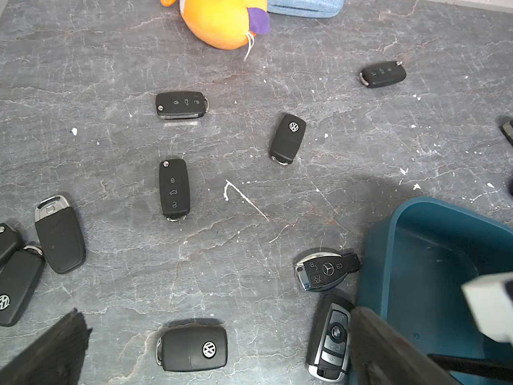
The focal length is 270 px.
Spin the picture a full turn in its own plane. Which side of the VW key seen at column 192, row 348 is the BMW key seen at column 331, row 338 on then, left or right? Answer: right
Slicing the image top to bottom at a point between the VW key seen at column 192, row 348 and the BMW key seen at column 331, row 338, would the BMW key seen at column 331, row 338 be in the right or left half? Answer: right
